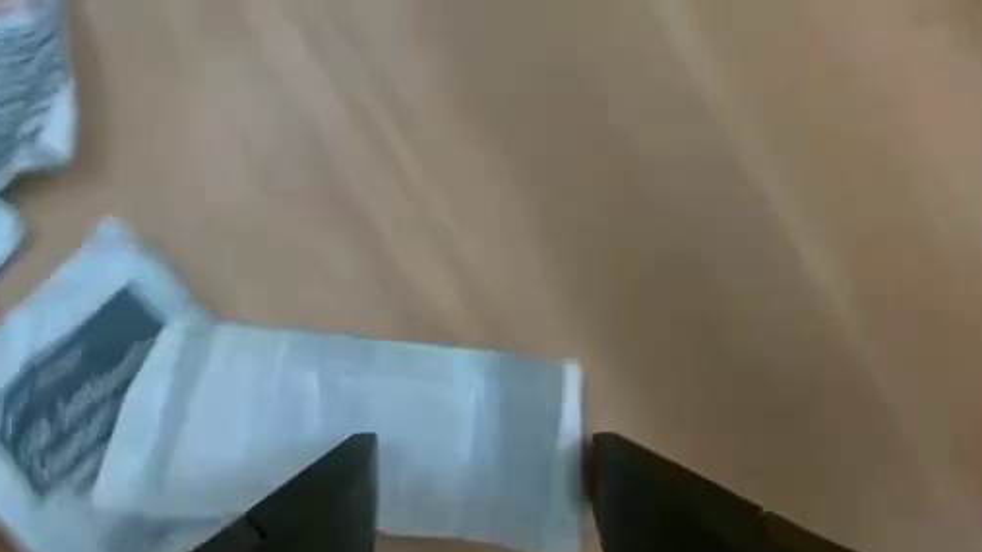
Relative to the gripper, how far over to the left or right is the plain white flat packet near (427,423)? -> Lining my fingers up with the plain white flat packet near (427,423) takes a sideways move of 1.2 centimetres left.
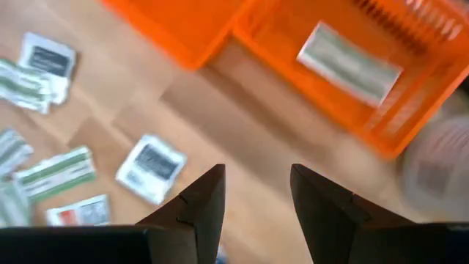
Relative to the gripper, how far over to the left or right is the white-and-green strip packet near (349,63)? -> Lining my fingers up with the white-and-green strip packet near (349,63) takes a sideways move of 8.8 centimetres right.
